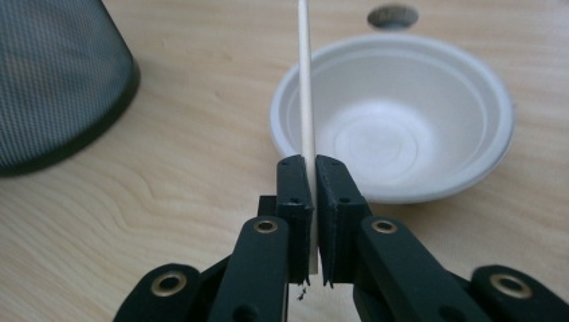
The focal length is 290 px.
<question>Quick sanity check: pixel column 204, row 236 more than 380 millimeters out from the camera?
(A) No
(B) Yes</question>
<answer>(A) No</answer>
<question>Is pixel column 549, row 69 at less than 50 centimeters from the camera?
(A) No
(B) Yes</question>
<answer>(B) Yes</answer>
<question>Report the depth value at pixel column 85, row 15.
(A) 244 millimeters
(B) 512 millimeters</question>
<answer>(A) 244 millimeters</answer>
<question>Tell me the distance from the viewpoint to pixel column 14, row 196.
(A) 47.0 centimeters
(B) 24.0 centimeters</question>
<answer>(B) 24.0 centimeters</answer>
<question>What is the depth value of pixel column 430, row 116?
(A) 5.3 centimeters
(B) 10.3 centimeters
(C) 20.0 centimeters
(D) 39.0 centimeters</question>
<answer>(C) 20.0 centimeters</answer>
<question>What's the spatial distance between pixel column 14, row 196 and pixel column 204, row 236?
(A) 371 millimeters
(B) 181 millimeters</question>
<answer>(B) 181 millimeters</answer>
